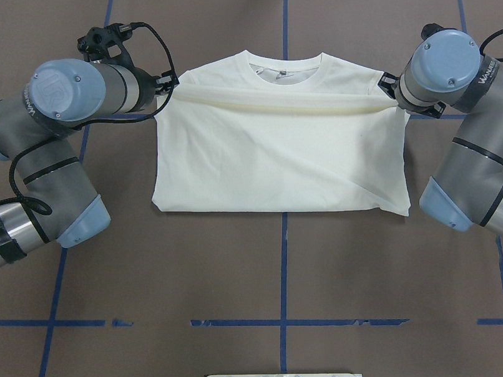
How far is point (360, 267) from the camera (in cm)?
79.3
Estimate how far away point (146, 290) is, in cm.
77.2
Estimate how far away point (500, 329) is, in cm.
75.9
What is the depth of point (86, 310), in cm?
76.1
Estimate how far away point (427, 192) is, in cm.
60.1
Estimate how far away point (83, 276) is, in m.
0.783
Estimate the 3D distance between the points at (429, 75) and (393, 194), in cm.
32.2
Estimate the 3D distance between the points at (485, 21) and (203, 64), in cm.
63.7
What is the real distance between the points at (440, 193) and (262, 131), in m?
0.409
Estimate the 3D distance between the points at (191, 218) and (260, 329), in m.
0.240
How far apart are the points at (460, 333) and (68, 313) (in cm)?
68.2
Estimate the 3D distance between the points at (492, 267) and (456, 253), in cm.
6.7
